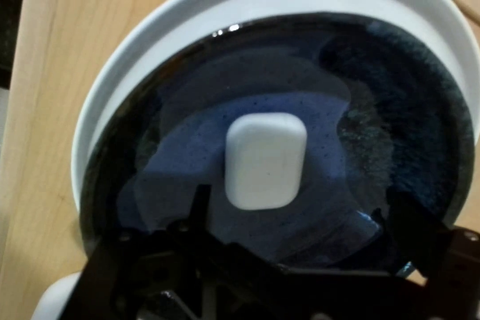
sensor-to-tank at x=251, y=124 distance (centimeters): Not in view.
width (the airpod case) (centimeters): 4
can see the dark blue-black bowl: Yes.
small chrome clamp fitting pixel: Small chrome clamp fitting not visible.
